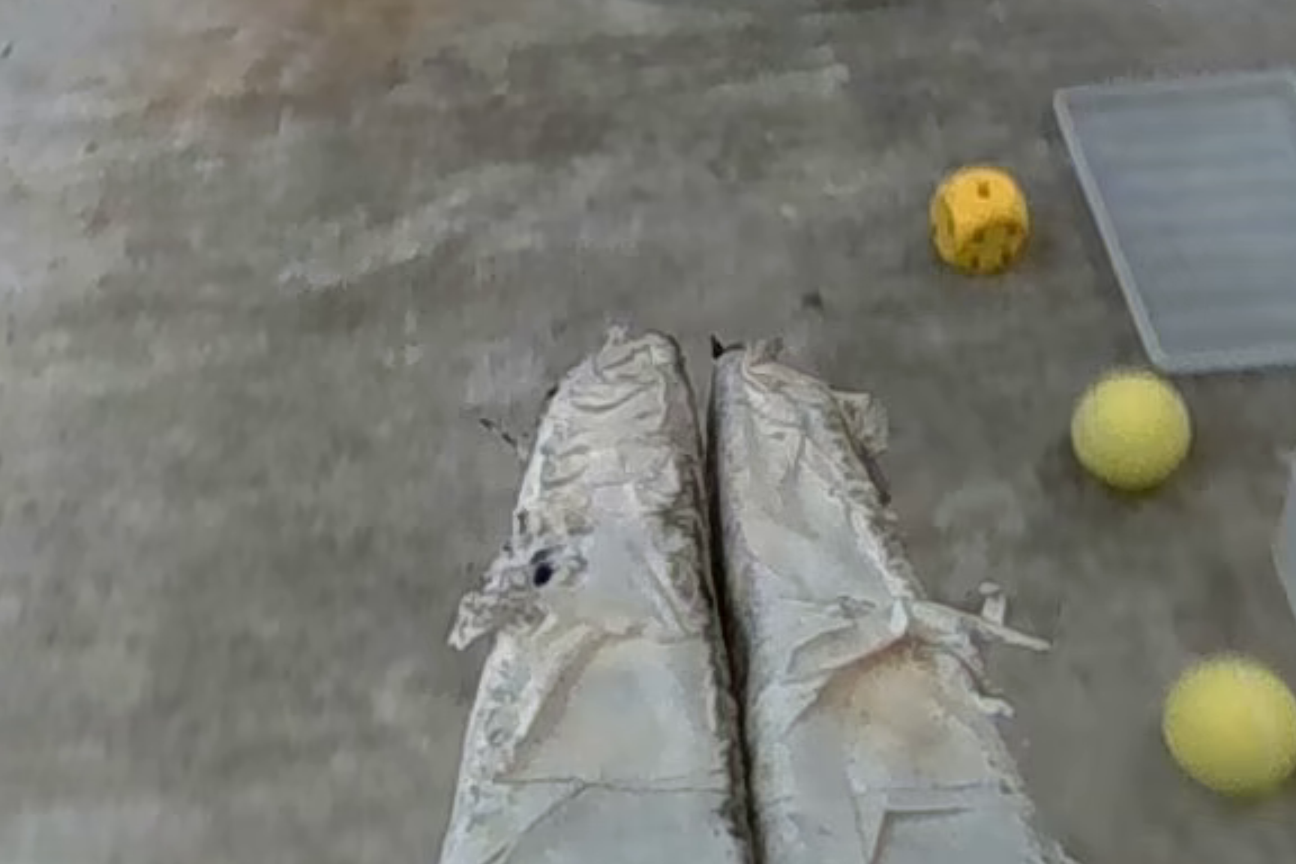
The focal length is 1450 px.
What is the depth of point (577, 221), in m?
1.045
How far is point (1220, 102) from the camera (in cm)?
106.2
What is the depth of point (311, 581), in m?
0.879
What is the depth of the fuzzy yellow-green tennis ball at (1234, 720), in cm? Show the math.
Actual span ≈ 6.9 cm
Edges: (1234, 658), (1234, 795)
Span in pixels = 795 − 658 = 137 px
Distance from the camera = focal length × actual span ÷ span in pixels = 1450 × 6.9 ÷ 137 = 73.0 cm
